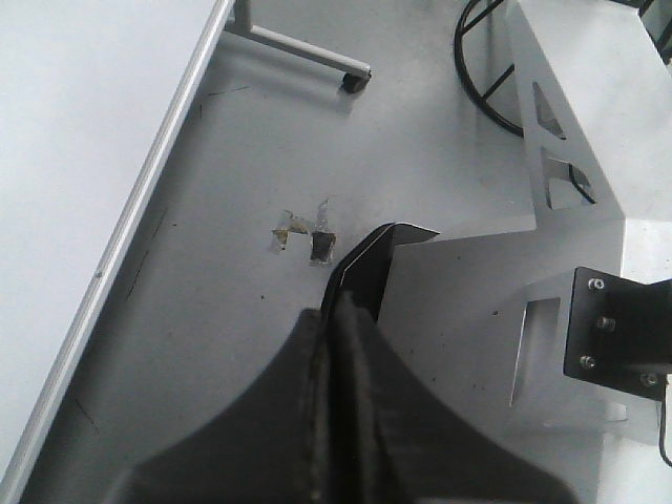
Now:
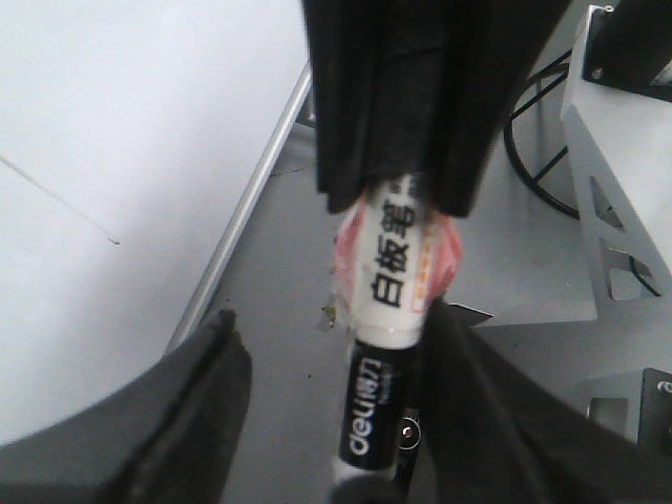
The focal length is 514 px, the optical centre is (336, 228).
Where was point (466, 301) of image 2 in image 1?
[413, 219]
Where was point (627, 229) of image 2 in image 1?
[567, 135]
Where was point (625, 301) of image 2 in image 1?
[562, 210]
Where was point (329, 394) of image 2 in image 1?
[281, 314]
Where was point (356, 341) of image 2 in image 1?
moved
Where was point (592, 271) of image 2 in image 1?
[532, 180]
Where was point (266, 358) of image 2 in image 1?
[216, 283]
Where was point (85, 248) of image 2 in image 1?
out of view
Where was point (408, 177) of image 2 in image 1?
moved
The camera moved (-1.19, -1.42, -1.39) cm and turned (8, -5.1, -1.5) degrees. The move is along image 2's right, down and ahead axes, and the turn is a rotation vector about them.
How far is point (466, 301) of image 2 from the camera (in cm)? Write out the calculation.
Same point in image 1: (413, 219)
Lens distortion: small
Without the rotation = (413, 219) rotated by (-8, 5.1, 1.5) degrees = (461, 294)
Parallax in y = 294 - 301 = -7 px, too small to triangulate
Estimated depth: about 117.0 cm
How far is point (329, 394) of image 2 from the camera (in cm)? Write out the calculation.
Same point in image 1: (281, 314)
Lens distortion: small
Without the rotation = (281, 314) rotated by (-8, 5.1, 1.5) degrees = (323, 388)
Parallax in x = 323 - 329 = -6 px, too small to triangulate
Estimated depth: about 105.5 cm
